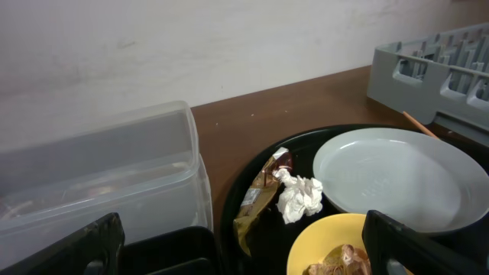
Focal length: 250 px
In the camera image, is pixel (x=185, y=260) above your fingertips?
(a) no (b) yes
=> (a) no
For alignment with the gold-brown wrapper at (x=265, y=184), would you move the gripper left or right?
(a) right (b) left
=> (a) right
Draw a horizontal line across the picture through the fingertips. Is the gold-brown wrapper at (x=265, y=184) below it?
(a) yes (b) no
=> (b) no
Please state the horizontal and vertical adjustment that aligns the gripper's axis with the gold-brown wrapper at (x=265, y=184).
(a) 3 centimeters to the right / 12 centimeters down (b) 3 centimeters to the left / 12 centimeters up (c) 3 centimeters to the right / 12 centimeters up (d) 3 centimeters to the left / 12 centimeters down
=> (a) 3 centimeters to the right / 12 centimeters down
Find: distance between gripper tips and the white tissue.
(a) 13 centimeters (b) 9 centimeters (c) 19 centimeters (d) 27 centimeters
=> (c) 19 centimeters
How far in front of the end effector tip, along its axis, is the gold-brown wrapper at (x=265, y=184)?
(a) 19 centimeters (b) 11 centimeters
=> (a) 19 centimeters
